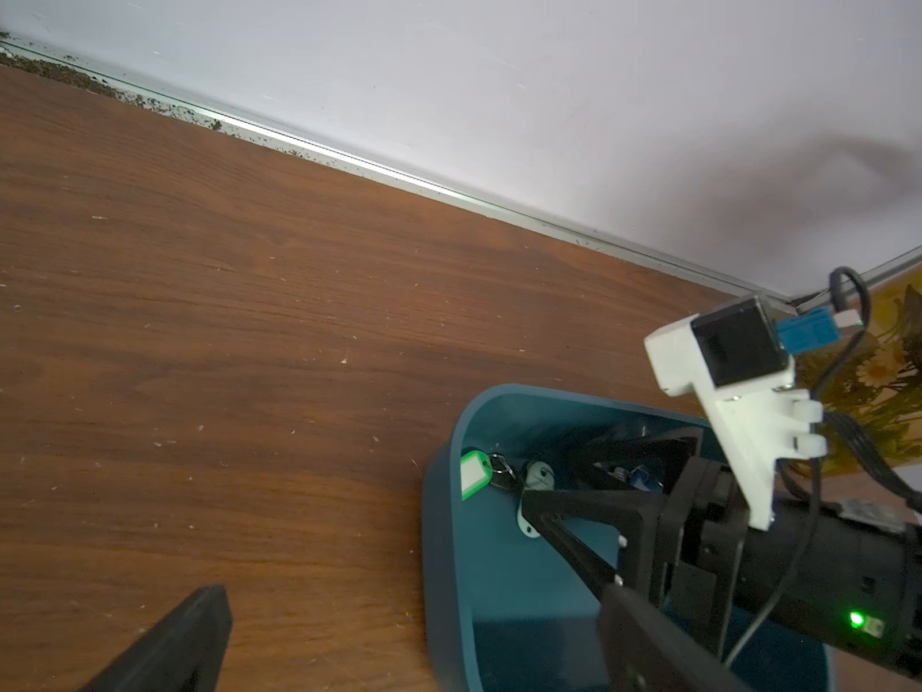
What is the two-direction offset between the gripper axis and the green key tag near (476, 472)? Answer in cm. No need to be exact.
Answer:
Right: 4 centimetres, down: 7 centimetres
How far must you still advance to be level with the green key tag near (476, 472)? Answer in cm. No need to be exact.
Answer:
13 centimetres
